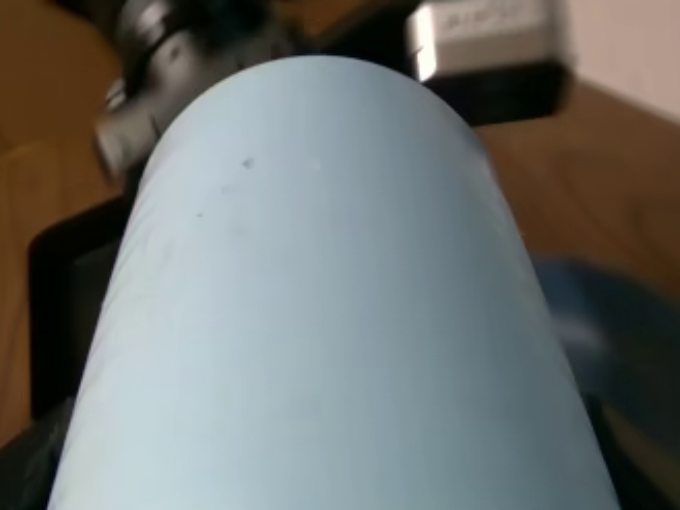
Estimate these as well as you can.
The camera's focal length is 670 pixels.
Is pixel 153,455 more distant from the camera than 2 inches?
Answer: yes
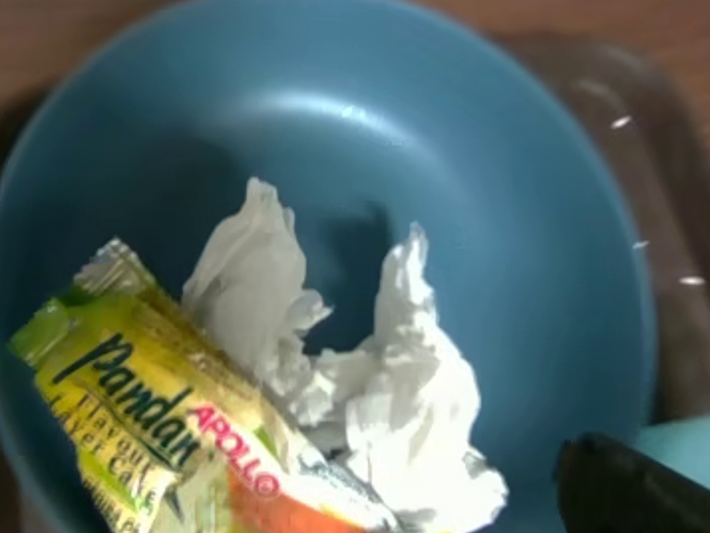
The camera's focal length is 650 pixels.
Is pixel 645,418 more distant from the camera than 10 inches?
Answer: no
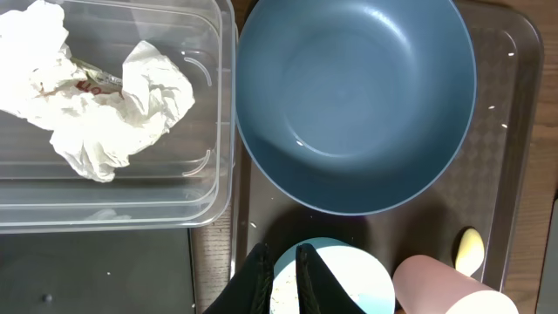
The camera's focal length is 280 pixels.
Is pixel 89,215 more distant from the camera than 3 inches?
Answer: yes
